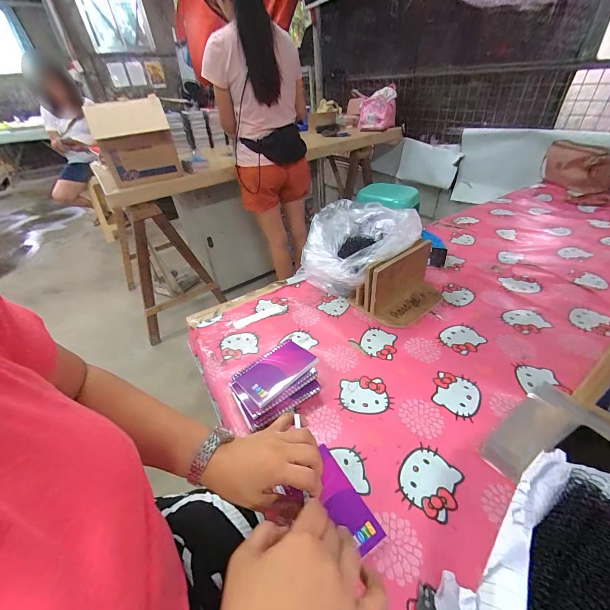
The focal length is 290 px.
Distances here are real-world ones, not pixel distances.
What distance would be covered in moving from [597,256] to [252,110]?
126.1 centimetres

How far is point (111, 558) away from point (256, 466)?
14.6cm

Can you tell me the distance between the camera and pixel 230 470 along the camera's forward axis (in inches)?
12.53

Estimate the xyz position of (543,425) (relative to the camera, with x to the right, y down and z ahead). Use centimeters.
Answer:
(35.6, 17.9, 43.2)

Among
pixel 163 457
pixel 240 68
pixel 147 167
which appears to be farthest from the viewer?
pixel 147 167

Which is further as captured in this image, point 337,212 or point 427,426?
point 337,212

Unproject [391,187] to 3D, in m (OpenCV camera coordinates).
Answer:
(0.485, -0.664, 1.636)

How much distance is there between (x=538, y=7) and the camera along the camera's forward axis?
1.39 metres

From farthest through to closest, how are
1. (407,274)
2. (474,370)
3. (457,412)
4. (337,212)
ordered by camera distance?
(337,212) → (407,274) → (474,370) → (457,412)

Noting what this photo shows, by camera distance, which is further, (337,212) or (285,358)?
(337,212)

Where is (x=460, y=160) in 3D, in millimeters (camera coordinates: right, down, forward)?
(860, -803, 1609)

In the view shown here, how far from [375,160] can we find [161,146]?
140.3 cm

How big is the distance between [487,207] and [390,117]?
3.879 ft

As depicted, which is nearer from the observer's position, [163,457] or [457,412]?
[163,457]

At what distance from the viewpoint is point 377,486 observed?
39.1 cm

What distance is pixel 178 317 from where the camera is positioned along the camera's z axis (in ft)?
5.99

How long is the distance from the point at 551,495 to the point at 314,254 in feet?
1.81

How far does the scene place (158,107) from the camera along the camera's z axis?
1.15 metres

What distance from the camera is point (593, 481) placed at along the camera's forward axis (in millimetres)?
291

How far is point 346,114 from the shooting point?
213.8 cm

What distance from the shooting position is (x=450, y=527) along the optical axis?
34.8 cm

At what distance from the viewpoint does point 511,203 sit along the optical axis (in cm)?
105.7

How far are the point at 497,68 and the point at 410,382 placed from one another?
5.258ft
